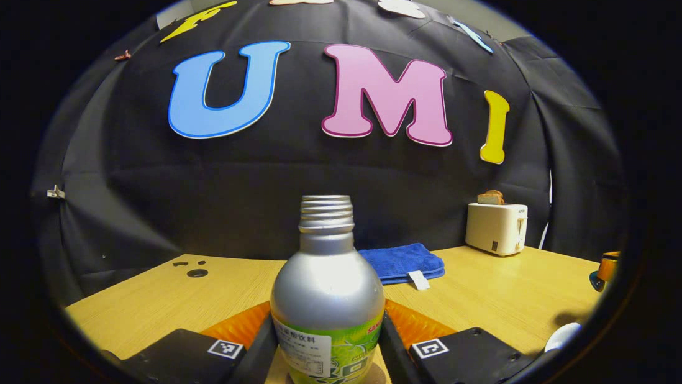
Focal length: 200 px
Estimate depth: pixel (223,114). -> About 36.2cm.
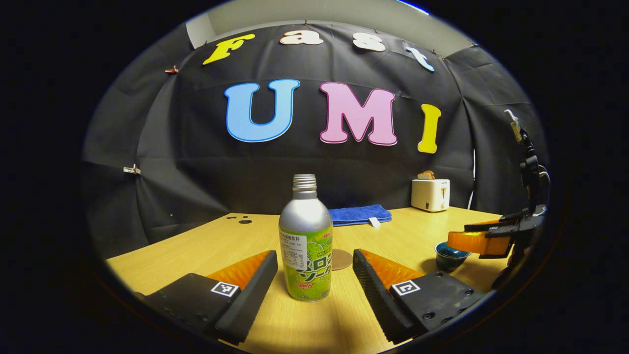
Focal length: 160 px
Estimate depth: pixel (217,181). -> About 61.3cm.
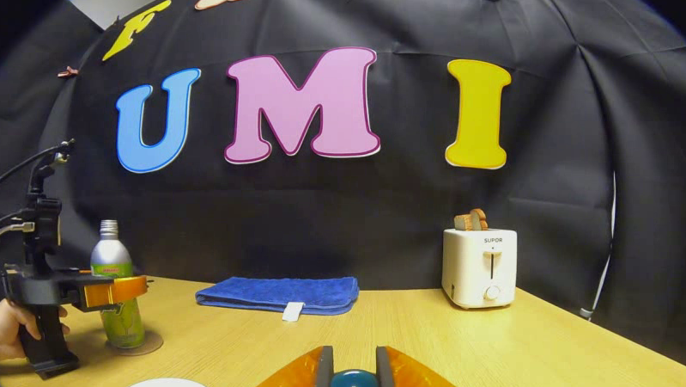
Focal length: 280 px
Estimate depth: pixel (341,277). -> About 70.2cm.
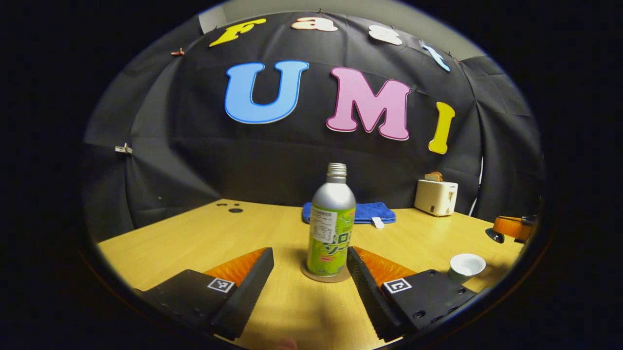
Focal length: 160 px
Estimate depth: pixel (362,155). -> About 57.7cm.
